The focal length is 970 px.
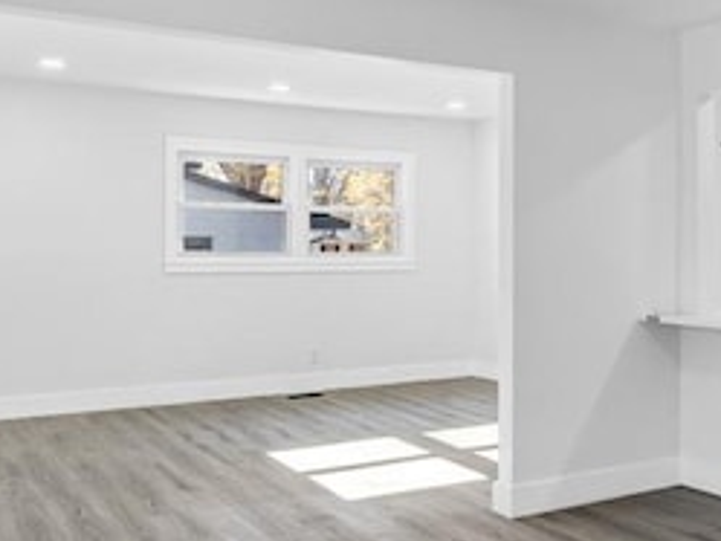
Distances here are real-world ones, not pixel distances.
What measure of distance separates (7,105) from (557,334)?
15.6 ft

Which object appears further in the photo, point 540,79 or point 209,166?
point 209,166

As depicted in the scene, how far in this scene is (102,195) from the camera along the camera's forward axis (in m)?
7.88

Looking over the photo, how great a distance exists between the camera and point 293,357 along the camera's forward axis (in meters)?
8.64

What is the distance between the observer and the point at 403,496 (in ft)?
16.6

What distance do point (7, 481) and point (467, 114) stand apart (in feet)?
16.6

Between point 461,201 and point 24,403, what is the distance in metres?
4.13

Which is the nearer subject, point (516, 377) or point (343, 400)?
point (516, 377)

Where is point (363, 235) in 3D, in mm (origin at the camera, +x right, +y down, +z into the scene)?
(60, -326, 9056)

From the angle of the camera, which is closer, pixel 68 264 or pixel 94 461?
pixel 94 461

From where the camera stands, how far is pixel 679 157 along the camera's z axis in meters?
4.97

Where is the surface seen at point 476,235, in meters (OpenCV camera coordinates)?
(1.14, -0.34, 9.37)

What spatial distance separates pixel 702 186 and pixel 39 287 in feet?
16.4

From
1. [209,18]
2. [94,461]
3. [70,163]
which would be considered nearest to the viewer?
[209,18]

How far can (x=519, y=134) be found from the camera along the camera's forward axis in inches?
181

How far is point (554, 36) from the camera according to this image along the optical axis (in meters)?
4.65

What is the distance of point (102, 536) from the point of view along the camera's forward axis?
459cm

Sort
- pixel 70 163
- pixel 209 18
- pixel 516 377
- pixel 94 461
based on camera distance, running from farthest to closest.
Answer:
pixel 70 163 > pixel 94 461 > pixel 516 377 > pixel 209 18

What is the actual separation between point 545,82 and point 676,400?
1.82 m

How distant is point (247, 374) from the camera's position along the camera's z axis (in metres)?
8.42

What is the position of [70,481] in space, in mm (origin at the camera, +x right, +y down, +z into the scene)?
(-1521, 1135, 5637)

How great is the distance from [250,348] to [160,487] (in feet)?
10.0

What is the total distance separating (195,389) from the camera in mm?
8169
